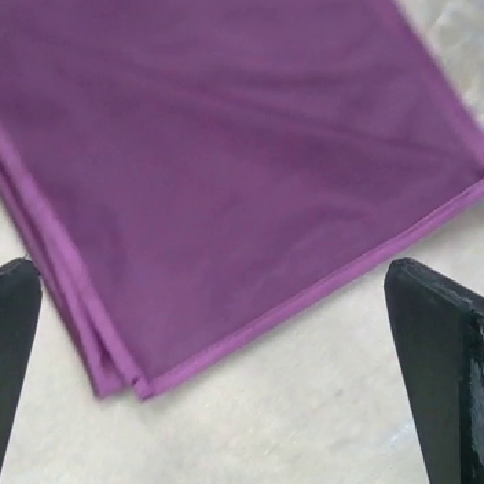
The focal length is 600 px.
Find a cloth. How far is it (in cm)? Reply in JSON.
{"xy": [230, 140], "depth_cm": 32.1}
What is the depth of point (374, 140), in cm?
32.5
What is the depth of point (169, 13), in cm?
33.9
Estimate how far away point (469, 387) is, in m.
0.10
